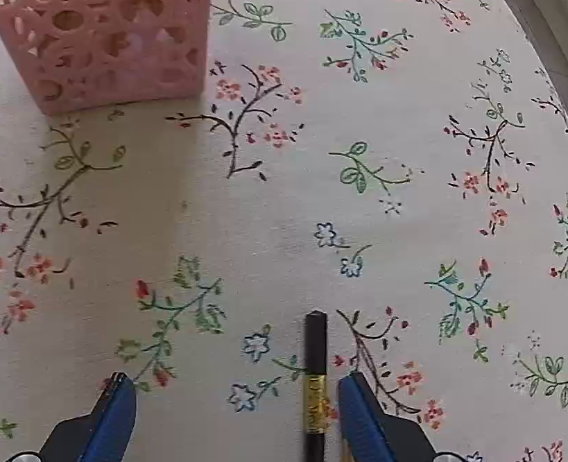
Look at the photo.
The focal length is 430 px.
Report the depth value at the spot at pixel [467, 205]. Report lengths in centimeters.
17.9cm

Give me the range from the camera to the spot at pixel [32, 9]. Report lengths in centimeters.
9.8cm

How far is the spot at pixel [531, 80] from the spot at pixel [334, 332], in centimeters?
19.9cm

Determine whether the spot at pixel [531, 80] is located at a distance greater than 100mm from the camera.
Yes

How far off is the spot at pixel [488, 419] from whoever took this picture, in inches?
6.0in

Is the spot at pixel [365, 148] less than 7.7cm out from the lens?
No

